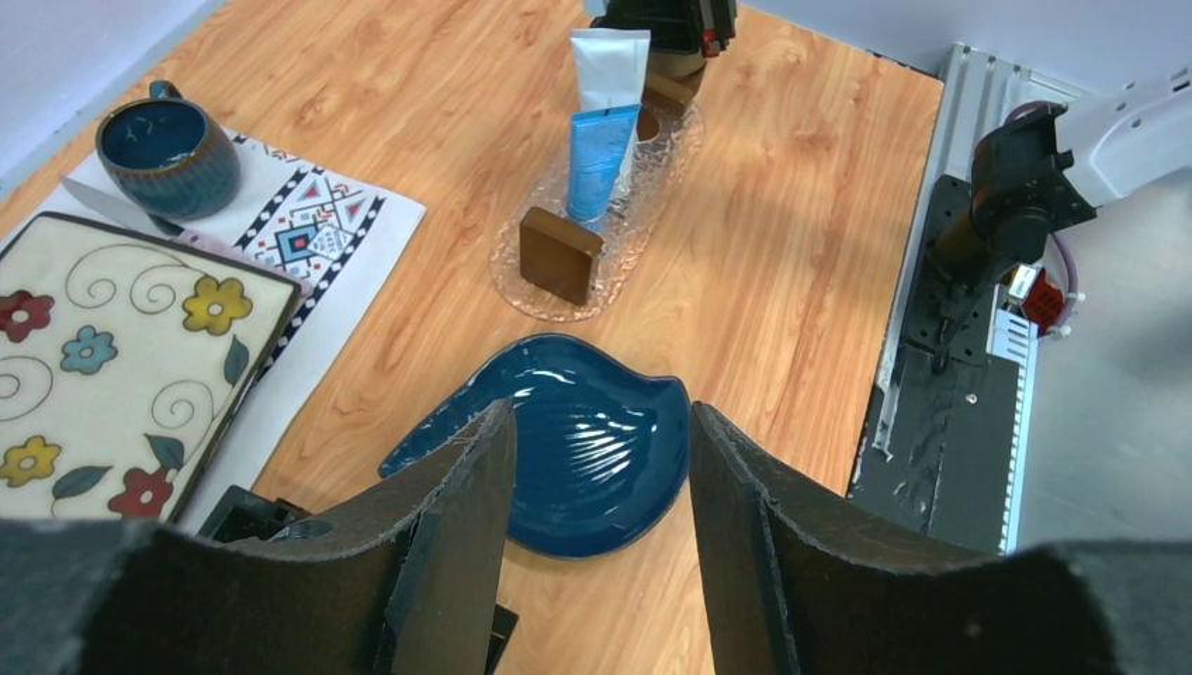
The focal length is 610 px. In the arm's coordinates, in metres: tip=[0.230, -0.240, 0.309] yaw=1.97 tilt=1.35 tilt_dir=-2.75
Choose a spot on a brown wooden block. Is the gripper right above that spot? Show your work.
Brown wooden block: pixel (560, 255)
Going straight down, the gripper lands at: (575, 557)
Offset right in the image: about -0.019 m
Offset up in the image: about 0.204 m
Image right, in the arm's axes = (cos(yaw), sin(yaw)) = (cos(1.97), sin(1.97)) = (-0.389, 0.921)
Image up, in the arm's axes = (-sin(yaw), cos(yaw)) = (-0.921, -0.389)
Move = offset right * image right + offset up * image up = -0.019 * (-0.389, 0.921) + 0.204 * (-0.921, -0.389) = (-0.180, -0.097) m
Goal = tip + move = (0.230, -0.240) + (-0.180, -0.097) = (0.050, -0.337) m
Length of the move = sqrt((-0.180)^2 + (-0.097)^2) = 0.204 m
Lined up (within 0.02 m)? 0.204 >= 0.02, so no
